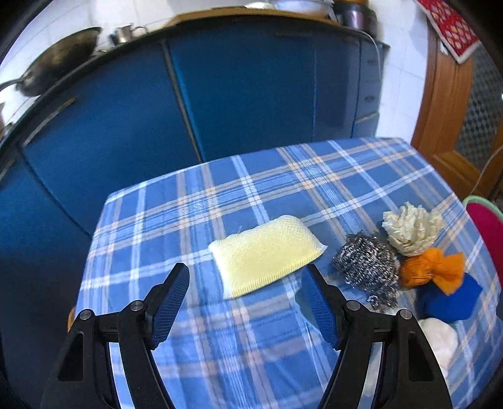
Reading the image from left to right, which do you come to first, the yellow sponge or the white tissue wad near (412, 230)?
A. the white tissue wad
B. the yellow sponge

B

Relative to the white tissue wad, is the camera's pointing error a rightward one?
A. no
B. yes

A

